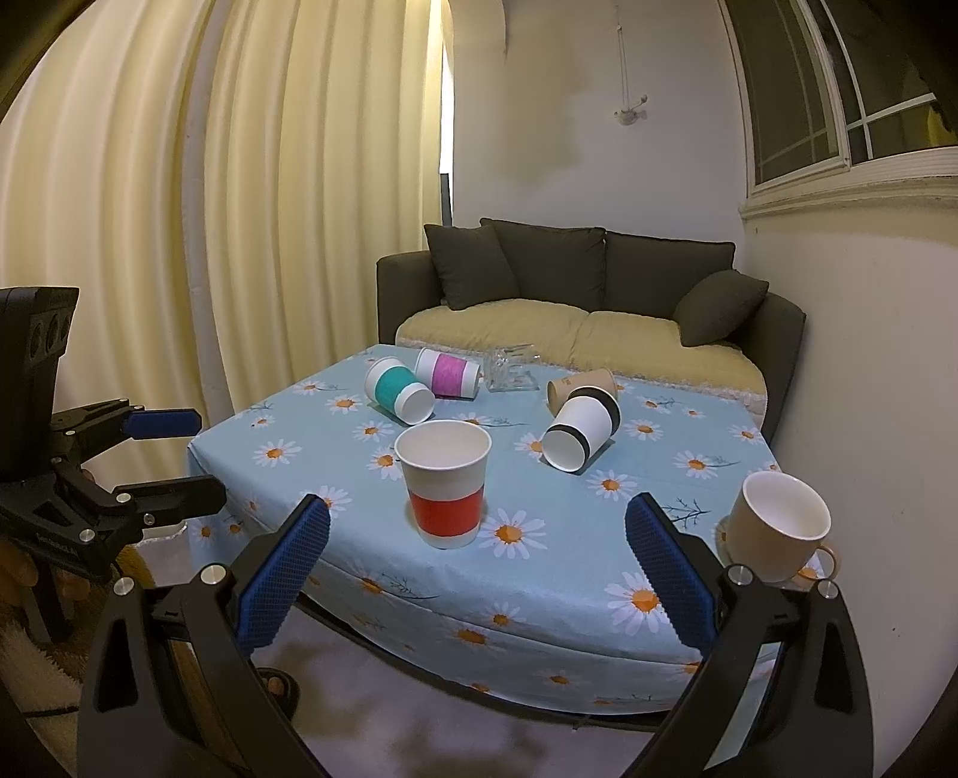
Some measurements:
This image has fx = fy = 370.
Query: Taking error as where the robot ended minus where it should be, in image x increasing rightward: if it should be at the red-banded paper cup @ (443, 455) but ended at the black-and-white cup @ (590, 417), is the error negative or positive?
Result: Positive
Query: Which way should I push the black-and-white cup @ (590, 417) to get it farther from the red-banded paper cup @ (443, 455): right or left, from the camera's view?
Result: Right
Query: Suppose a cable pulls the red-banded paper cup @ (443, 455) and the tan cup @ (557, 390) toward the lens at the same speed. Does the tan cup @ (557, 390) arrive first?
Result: No
